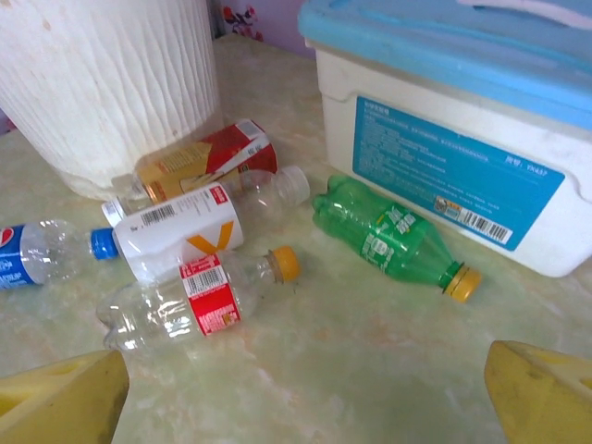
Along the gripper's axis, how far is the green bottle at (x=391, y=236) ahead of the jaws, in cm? Around 20.1 centimeters forward.
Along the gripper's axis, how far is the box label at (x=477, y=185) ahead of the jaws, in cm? Around 22.8 centimeters forward.
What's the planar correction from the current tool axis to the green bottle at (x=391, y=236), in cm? It's 7.6 centimeters to the right and 6.5 centimeters down in the gripper's frame.
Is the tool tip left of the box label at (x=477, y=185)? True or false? True
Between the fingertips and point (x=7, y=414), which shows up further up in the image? In the image, the fingertips appear further up.
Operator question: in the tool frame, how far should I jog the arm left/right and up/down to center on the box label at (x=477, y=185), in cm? To line the gripper up with the box label at (x=477, y=185) in its own frame, it should move 15.4 centimeters to the right and 2.9 centimeters down.
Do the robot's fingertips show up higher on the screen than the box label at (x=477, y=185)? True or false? False.
